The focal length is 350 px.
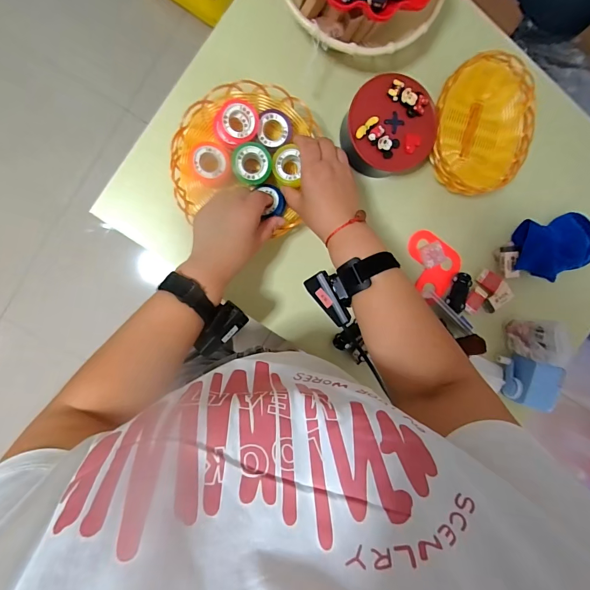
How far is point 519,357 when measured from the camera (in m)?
0.59

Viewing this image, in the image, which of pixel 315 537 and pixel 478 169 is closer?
pixel 315 537

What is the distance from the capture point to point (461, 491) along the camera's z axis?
187 millimetres

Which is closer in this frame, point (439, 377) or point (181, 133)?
point (439, 377)

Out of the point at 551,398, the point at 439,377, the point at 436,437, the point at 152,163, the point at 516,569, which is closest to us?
the point at 516,569

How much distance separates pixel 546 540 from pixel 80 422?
1.050 ft

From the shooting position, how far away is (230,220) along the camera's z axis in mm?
404

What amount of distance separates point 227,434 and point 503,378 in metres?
0.56

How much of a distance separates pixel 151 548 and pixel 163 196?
478 millimetres

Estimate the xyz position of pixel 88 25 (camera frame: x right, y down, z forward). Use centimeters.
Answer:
(-75.4, -98.1, 127.3)

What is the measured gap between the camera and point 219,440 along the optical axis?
0.681 feet

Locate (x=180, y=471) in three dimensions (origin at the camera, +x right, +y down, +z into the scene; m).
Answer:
(-0.061, 0.094, 0.185)

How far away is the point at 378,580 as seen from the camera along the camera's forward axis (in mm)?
158

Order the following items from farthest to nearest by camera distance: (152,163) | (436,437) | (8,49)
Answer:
(8,49)
(152,163)
(436,437)

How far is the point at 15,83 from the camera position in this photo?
1.26 metres

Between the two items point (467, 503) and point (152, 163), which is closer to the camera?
point (467, 503)

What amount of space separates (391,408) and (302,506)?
9.2 cm

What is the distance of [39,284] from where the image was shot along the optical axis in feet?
4.10

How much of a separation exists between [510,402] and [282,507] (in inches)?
21.45

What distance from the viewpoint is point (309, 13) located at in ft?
1.57

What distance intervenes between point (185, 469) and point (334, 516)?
8.3 centimetres

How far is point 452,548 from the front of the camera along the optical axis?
162 mm

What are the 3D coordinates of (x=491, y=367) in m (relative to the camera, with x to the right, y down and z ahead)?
(0.343, 0.127, 0.610)
